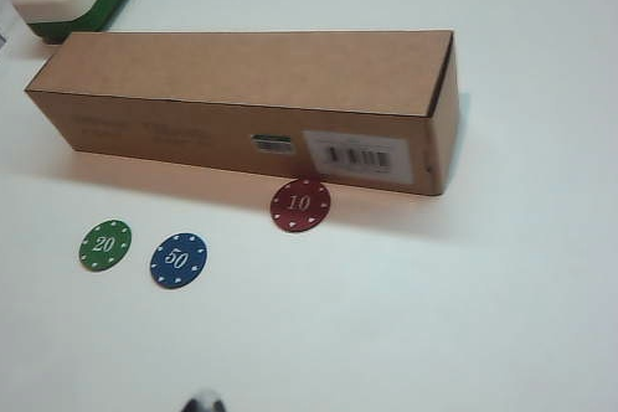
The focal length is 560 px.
Input: How far are the fingers' ends from the red chip at pixel (302, 202)?
[A] 69.3 cm
[B] 42.6 cm
[C] 26.2 cm
Output: C
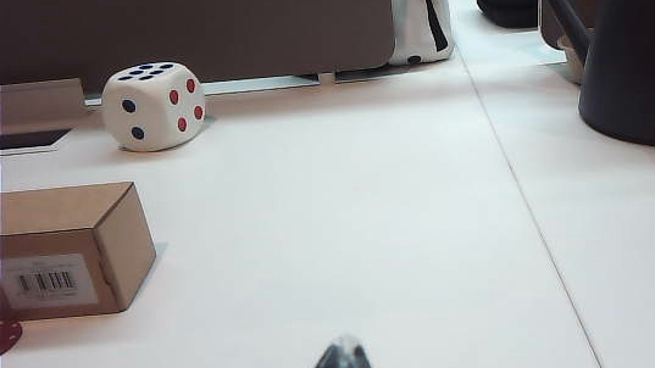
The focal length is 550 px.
Input: How far are the fingers' ends from the box at pixel (77, 249)?
[A] 16.1 cm
[B] 33.0 cm
Output: B
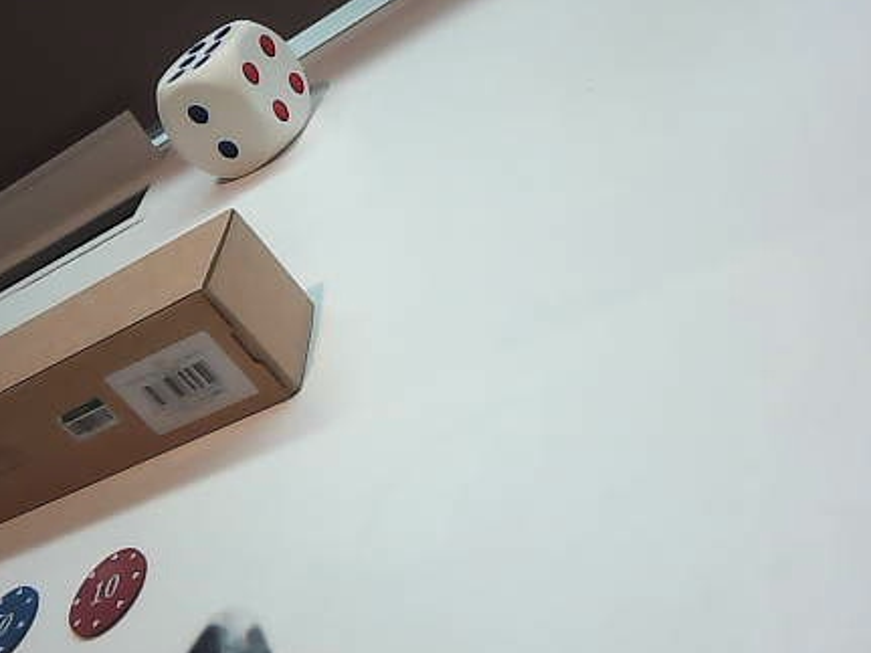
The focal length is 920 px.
Input: How far are the fingers' ends from the box at pixel (188, 342)?
[A] 43.6 cm
[B] 30.3 cm
Output: B
